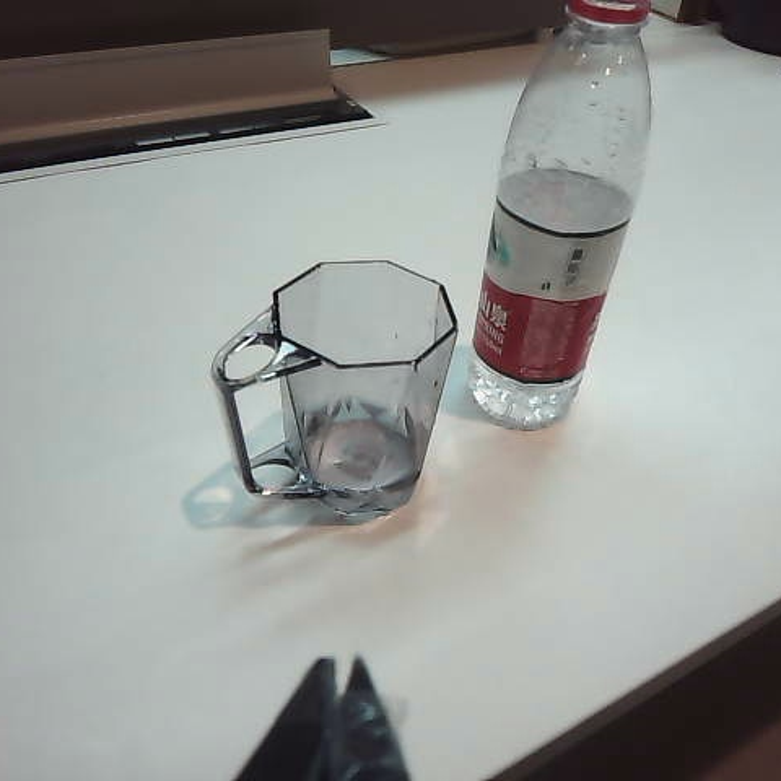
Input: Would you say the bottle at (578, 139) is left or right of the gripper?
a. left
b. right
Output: b
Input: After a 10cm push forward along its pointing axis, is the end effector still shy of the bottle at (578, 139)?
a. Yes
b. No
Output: a
